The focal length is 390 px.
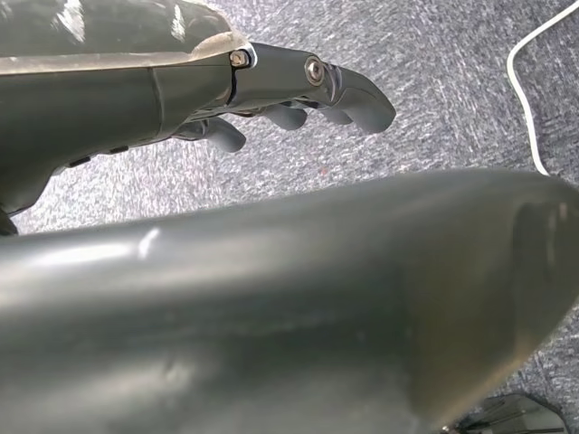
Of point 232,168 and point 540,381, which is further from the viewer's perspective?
point 232,168

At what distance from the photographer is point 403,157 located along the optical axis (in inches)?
16.84

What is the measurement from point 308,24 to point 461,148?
26.8cm

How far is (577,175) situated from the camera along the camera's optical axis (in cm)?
34.3

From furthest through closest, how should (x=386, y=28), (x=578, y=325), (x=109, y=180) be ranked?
(x=109, y=180) → (x=386, y=28) → (x=578, y=325)

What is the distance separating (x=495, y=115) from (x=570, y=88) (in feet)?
0.206

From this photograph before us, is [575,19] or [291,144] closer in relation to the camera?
[575,19]

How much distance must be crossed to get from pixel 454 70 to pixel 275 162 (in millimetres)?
237

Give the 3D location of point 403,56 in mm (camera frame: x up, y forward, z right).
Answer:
(181, 440, 128)

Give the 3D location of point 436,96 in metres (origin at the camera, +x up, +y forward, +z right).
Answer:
(0.128, 0.415, 0.156)

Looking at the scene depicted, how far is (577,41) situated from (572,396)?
0.316 m

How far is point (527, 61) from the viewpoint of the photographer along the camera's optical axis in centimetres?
37.2

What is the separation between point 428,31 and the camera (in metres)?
0.428

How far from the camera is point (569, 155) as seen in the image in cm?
34.8

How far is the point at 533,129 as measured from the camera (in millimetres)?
364

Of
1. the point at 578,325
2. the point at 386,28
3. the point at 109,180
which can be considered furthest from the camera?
the point at 109,180

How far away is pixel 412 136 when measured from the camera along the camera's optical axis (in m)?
0.424

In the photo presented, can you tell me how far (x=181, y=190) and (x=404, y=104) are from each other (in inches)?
14.20

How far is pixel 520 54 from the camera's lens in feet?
1.233

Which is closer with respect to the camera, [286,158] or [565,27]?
[565,27]

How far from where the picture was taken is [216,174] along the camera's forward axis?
580mm

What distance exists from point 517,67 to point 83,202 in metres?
0.752

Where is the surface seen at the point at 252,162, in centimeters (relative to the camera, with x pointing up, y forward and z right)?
(7.6, 54.4, -5.1)
